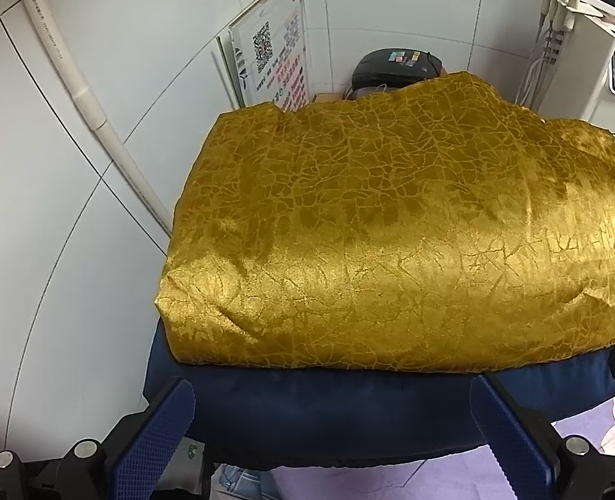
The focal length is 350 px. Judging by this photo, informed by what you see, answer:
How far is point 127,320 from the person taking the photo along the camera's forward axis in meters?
0.514

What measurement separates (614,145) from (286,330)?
0.446 metres

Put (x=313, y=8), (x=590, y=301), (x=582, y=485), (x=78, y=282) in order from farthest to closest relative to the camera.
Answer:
(x=313, y=8) → (x=78, y=282) → (x=590, y=301) → (x=582, y=485)

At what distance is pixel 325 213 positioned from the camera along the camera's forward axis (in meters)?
0.205

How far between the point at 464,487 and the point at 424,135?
0.427 m

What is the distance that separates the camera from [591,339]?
6.99 inches

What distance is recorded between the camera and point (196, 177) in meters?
0.264

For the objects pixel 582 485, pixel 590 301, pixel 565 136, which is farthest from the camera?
pixel 565 136

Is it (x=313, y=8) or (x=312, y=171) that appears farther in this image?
(x=313, y=8)

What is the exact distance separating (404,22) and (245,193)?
1.281 metres

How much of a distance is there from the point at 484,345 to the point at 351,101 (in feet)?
0.788

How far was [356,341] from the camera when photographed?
0.603ft

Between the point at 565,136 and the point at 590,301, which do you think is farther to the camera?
the point at 565,136

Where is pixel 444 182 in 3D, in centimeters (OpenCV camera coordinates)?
(8.5, -4.4, 20.0)

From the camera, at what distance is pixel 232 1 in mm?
643

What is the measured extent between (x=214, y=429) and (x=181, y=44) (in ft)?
2.059

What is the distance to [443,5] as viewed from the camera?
976mm

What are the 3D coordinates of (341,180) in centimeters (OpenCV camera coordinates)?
(2.2, -4.5, 22.0)

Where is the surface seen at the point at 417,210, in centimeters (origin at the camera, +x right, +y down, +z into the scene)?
(6.4, -2.4, 19.2)

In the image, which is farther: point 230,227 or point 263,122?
point 263,122

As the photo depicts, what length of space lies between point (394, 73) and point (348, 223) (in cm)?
107.6

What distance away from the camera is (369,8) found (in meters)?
1.075

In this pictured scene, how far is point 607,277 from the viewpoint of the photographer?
0.178 meters
